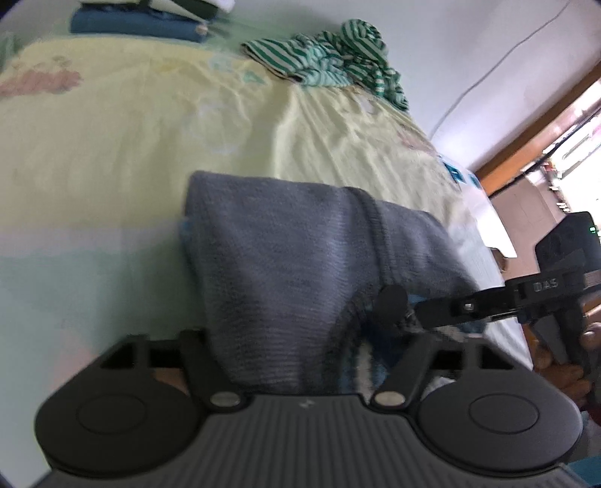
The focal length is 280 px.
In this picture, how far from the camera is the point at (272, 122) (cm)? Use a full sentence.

The z-distance from the camera to the point at (272, 122) is 29.0 centimetres.

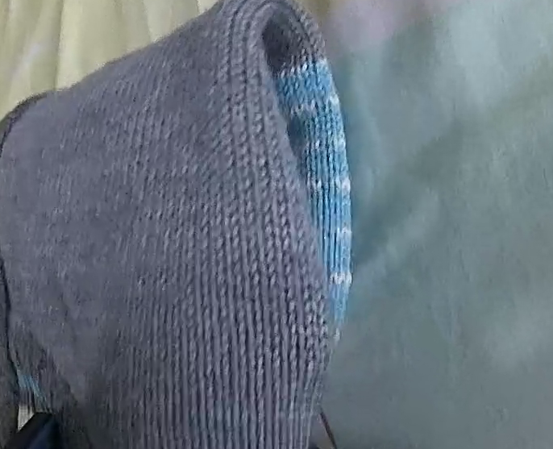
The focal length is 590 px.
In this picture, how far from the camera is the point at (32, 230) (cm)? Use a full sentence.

The z-distance from the camera to the point at (32, 230) is 15.9 centimetres.

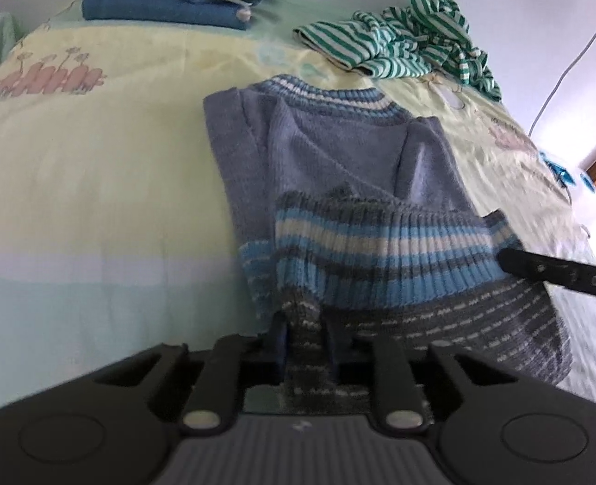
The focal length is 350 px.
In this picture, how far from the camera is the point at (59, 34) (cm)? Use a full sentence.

The z-distance from the camera to the point at (59, 34) is 27.7 centimetres.

